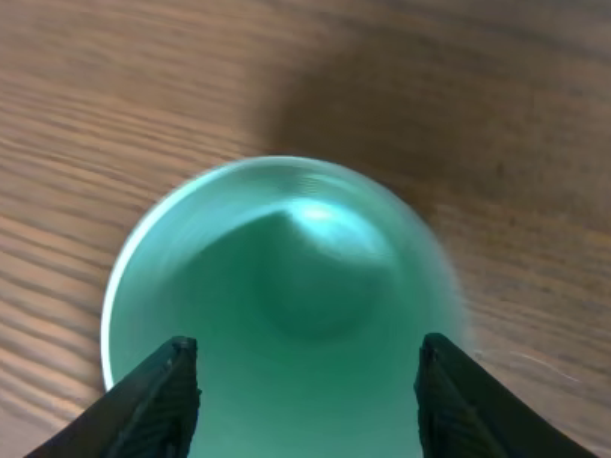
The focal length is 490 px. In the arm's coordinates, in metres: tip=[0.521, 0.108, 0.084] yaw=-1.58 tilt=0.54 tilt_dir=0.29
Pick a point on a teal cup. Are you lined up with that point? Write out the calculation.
Teal cup: pixel (281, 264)
Where the gripper would land: (331, 295)
Error right in the picture ≈ -0.017 m
Error up in the picture ≈ 0.011 m
Picture right, in the arm's axes = (cos(yaw), sin(yaw)) = (cos(-1.58), sin(-1.58)) = (-0.009, -1.000)
Picture up, in the arm's axes = (-sin(yaw), cos(yaw)) = (1.000, -0.009)
Move = error right × picture right + error up × picture up = -0.017 × (-0.009, -1.000) + 0.011 × (1.000, -0.009) = (0.011, 0.017) m
Target = tip + move = (0.521, 0.108) + (0.011, 0.017) = (0.532, 0.125) m
Distance to move = √(0.011² + 0.017²) = 0.02025 m
Lined up (within 0.02 m)? 0.02025 ≥ 0.02, so no
